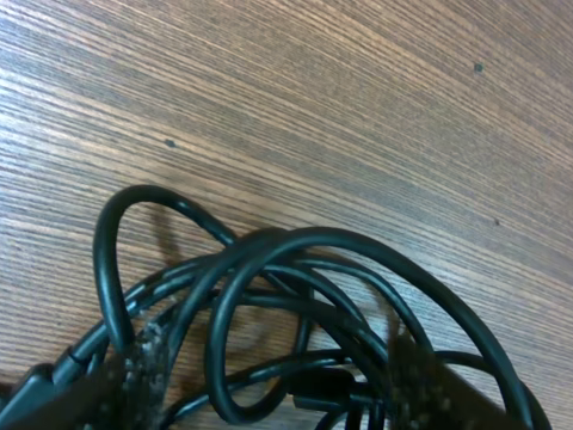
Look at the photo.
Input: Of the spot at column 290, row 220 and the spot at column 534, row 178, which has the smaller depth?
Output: spot at column 290, row 220
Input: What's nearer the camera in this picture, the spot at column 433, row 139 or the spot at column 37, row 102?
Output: spot at column 37, row 102
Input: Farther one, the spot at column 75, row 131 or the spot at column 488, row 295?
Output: spot at column 488, row 295
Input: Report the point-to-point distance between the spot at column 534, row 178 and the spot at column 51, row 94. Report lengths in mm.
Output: 214
